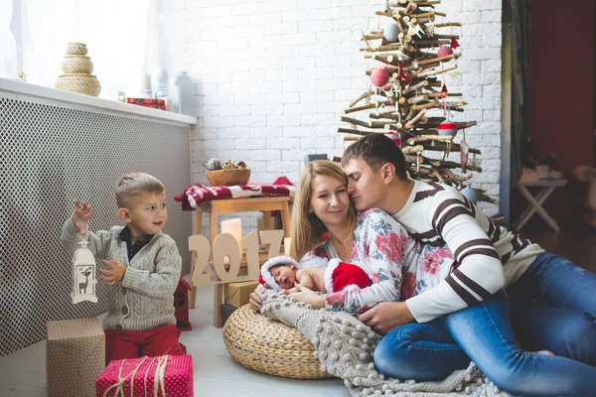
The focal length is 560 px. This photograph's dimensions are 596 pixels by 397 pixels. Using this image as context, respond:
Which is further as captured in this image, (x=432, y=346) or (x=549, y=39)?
(x=549, y=39)

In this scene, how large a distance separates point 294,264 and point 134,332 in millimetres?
655

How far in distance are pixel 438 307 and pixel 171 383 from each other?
0.84 meters

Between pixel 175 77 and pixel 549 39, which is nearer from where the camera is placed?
pixel 175 77

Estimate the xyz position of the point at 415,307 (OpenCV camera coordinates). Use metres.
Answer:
(0.38, 0.35, 1.79)

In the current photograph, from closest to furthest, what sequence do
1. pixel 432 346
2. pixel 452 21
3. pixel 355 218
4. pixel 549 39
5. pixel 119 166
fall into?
pixel 432 346 → pixel 355 218 → pixel 119 166 → pixel 452 21 → pixel 549 39

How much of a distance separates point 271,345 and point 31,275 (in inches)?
43.1

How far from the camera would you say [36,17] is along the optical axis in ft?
8.77

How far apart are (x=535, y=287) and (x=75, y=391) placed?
161 centimetres

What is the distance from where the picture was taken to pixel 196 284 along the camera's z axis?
2504mm

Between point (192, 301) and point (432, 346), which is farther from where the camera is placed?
point (192, 301)

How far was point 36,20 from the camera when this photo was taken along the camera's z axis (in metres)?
2.67

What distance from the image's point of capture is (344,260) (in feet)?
7.23

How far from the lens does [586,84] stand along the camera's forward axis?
6.15 m

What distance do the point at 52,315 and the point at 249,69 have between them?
7.27ft

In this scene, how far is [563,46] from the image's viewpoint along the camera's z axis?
6.20 m

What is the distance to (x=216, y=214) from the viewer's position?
292 cm

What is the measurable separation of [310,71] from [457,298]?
2.48 meters

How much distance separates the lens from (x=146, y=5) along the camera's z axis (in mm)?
3838

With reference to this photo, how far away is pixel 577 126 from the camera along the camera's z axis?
621cm

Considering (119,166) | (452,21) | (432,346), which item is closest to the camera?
(432,346)

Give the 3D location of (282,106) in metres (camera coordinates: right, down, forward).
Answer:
(-0.11, -0.65, 3.93)

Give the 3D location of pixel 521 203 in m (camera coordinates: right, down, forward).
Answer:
(2.51, 0.06, 6.27)
